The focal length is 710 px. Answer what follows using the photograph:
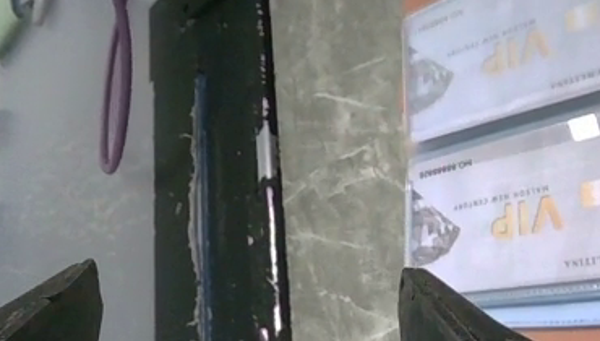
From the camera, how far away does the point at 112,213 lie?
0.52 m

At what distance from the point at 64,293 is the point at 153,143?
0.37m

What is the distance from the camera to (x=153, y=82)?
50.4cm

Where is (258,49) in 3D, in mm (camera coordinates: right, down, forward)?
(-25, -70, 412)

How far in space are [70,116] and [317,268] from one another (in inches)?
14.48

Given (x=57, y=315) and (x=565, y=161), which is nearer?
(x=57, y=315)

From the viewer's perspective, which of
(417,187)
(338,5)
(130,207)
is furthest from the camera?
(130,207)

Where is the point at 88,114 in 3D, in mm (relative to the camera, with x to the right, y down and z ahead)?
(-179, -47, 588)

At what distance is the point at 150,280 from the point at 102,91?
196mm

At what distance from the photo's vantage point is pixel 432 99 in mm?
287

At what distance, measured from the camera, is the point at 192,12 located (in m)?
0.47

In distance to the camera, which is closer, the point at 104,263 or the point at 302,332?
the point at 302,332

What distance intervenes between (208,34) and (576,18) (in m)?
0.27

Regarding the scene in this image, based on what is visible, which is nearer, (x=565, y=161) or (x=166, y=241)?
(x=565, y=161)

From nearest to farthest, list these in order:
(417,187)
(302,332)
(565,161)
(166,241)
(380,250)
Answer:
(565,161) → (417,187) → (380,250) → (302,332) → (166,241)

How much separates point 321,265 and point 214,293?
88 millimetres

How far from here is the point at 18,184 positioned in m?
0.70

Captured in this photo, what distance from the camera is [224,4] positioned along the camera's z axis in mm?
449

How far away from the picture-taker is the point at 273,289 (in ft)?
1.17

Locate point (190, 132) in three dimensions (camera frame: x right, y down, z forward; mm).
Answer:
(-70, -24, 448)

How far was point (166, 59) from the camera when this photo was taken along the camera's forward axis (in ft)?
1.61

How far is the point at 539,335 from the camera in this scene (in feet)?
0.77

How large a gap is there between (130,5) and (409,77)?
334 millimetres
